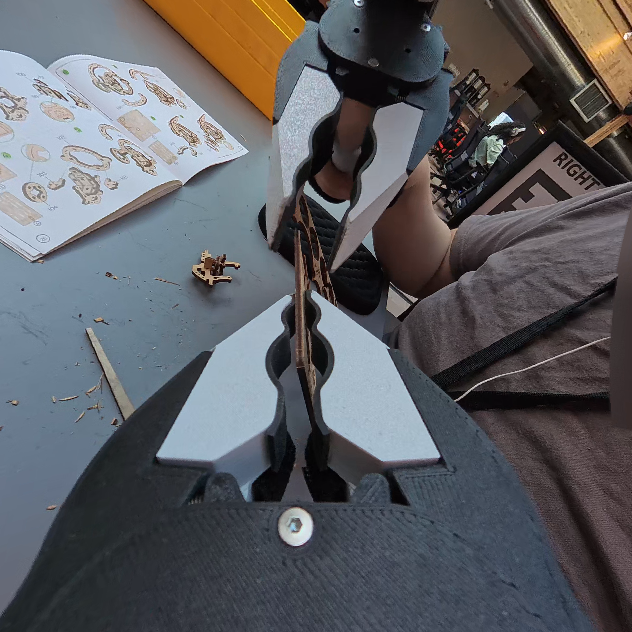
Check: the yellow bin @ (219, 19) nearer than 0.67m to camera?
Yes.
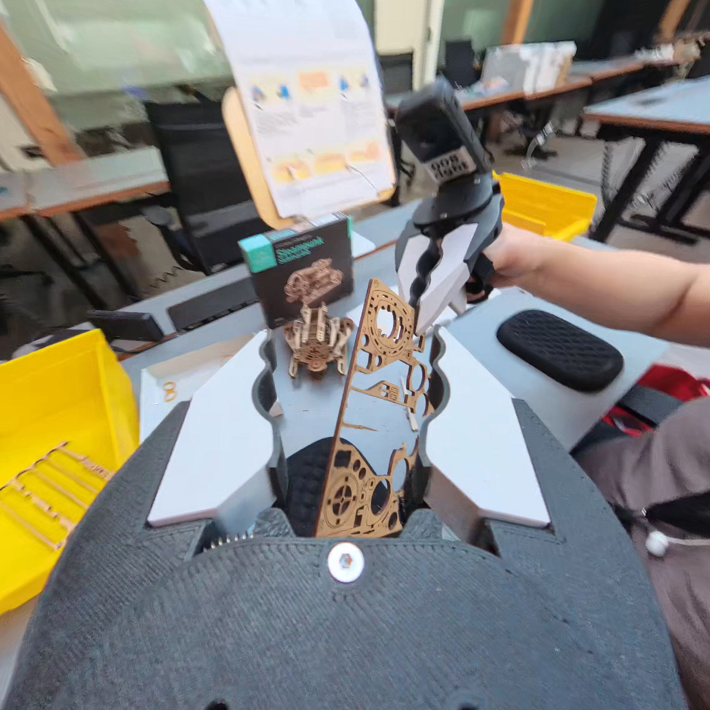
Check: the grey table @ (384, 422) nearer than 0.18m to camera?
No.
